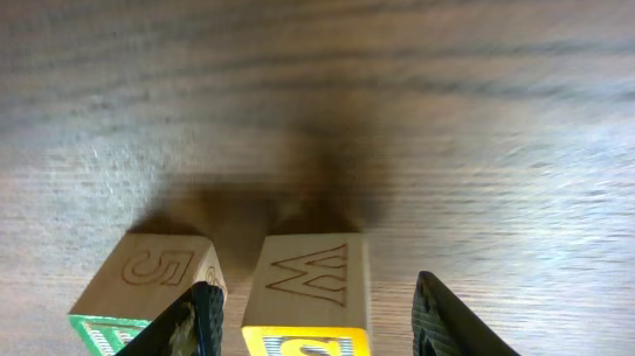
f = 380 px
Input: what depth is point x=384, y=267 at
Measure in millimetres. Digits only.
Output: 117
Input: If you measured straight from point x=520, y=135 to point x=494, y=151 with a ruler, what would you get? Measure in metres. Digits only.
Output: 0.006
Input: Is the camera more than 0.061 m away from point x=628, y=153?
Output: yes
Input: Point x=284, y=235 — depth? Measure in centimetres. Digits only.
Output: 11.3
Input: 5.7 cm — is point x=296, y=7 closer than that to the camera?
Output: no
